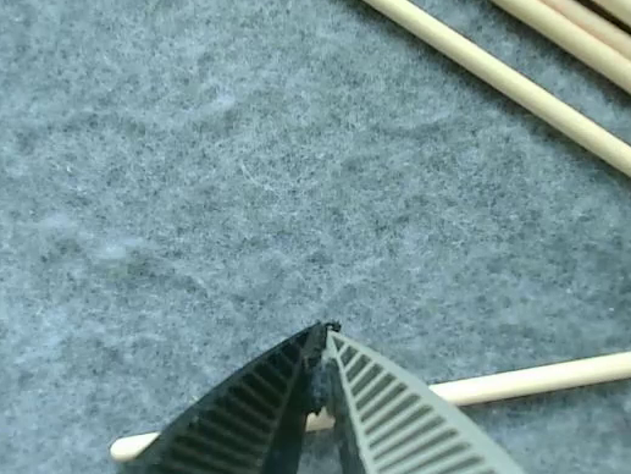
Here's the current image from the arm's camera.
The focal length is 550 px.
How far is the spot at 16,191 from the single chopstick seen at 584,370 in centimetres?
Around 14.7 cm
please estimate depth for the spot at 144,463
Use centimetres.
Around 8.3 cm
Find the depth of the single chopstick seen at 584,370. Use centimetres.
Around 11.9 cm
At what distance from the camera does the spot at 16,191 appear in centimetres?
Around 14.9 cm
